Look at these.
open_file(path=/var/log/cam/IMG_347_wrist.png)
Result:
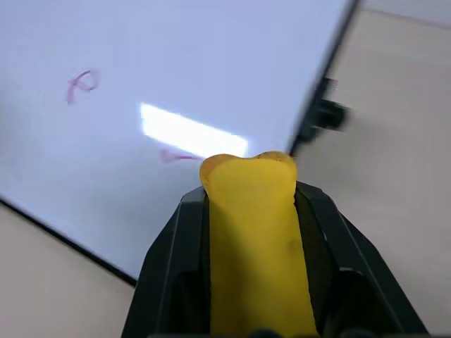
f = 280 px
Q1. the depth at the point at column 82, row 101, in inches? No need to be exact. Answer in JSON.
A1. {"value_in": 7}

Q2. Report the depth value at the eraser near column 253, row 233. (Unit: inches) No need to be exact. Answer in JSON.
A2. {"value_in": 3}

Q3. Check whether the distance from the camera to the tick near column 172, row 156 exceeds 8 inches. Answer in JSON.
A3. {"value": false}

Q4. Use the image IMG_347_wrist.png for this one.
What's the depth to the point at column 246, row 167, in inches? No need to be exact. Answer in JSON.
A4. {"value_in": 4}

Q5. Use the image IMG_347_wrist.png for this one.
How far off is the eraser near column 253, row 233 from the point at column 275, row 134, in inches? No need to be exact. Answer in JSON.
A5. {"value_in": 3}

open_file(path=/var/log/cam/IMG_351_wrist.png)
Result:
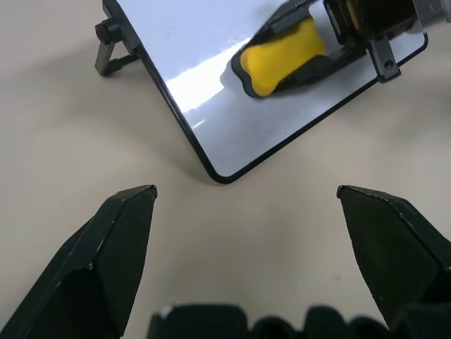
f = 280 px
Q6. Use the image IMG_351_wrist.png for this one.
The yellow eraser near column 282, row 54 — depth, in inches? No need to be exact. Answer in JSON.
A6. {"value_in": 7}

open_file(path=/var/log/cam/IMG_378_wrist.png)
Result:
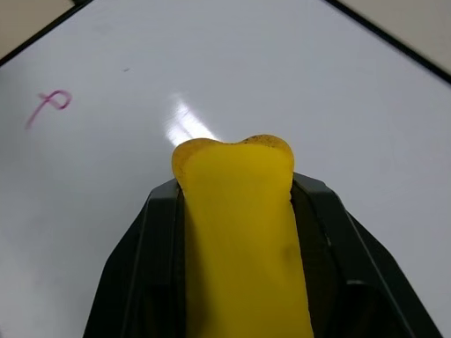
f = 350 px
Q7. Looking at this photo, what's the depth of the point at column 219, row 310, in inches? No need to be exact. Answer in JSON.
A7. {"value_in": 3}

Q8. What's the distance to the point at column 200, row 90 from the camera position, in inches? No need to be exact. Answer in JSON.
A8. {"value_in": 6}

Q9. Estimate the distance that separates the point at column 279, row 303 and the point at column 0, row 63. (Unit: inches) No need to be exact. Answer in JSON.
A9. {"value_in": 7}

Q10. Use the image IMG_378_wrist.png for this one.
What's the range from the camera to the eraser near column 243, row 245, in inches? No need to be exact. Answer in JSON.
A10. {"value_in": 3}

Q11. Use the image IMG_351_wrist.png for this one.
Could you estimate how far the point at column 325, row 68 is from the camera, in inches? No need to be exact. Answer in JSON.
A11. {"value_in": 8}

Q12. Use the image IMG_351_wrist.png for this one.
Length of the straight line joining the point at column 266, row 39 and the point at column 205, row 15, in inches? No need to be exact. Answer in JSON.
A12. {"value_in": 2}

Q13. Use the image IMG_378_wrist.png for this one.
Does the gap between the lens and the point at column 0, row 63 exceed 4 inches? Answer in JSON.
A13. {"value": true}

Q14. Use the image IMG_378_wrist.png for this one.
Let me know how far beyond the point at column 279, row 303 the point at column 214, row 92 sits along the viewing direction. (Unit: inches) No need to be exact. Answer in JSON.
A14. {"value_in": 3}

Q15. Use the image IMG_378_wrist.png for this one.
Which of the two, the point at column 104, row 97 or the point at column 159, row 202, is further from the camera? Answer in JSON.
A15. {"value": "point at column 104, row 97"}

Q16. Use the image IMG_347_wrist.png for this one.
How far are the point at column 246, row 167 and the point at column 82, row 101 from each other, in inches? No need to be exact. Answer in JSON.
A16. {"value_in": 5}

